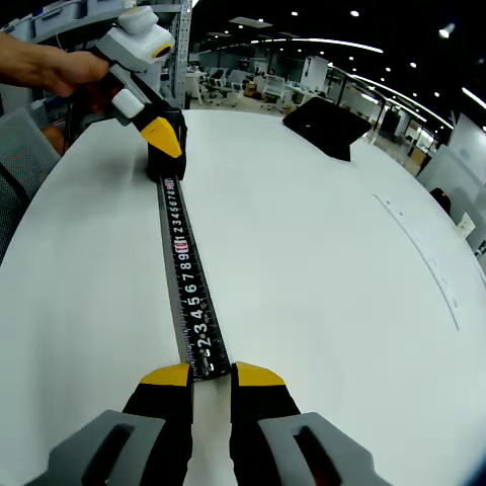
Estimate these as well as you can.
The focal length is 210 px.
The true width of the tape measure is 2.6 cm.
